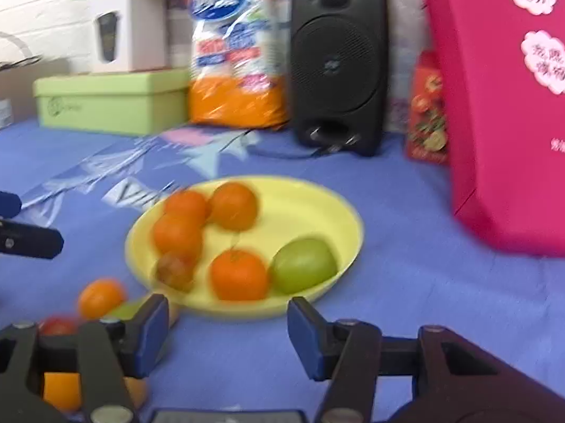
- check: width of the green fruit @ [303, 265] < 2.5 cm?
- No.
